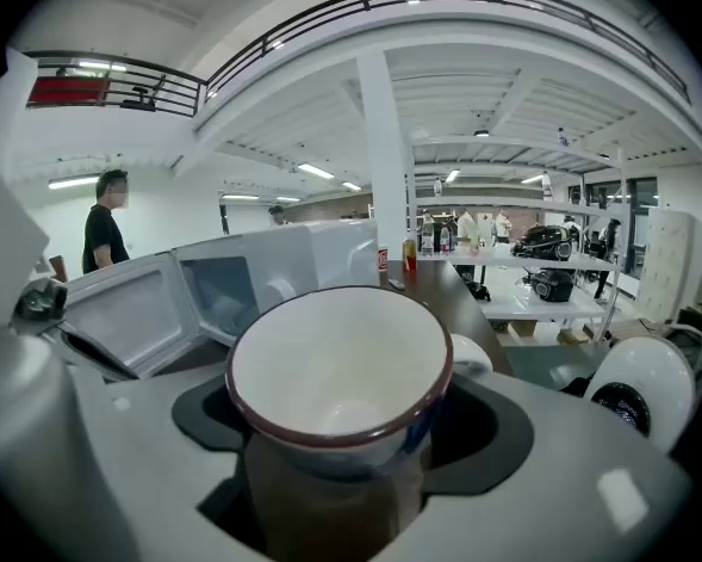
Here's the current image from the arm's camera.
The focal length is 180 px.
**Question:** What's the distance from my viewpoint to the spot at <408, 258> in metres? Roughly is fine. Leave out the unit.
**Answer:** 0.8

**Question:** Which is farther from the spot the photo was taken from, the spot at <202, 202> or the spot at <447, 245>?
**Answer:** spot at <202, 202>

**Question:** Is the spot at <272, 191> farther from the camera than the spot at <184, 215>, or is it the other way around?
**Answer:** spot at <272, 191>

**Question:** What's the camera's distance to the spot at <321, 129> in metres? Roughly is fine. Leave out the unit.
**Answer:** 2.3

